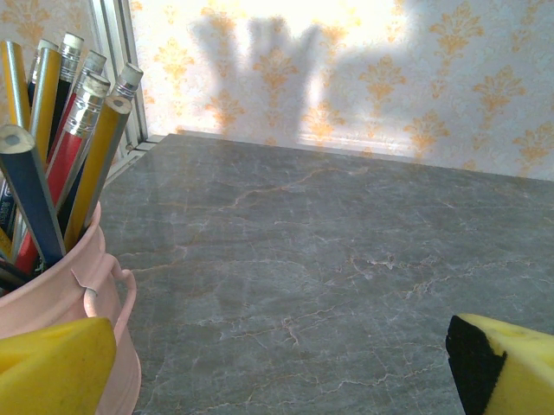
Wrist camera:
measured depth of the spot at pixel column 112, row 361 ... 3.8 inches
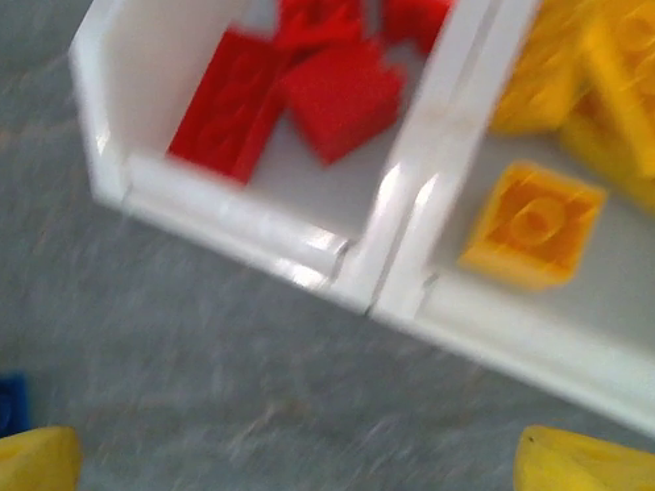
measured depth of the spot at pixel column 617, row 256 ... 8.3 inches
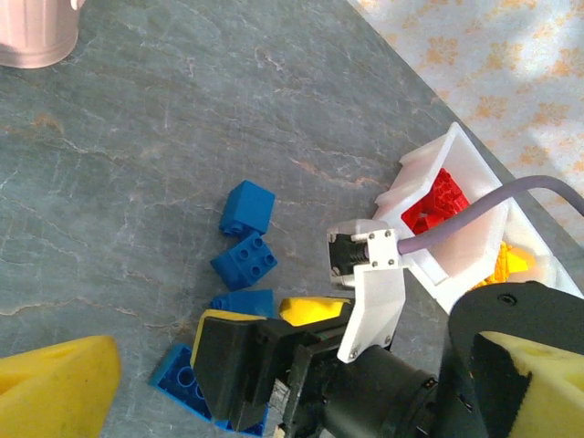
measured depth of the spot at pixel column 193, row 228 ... 11.8 inches
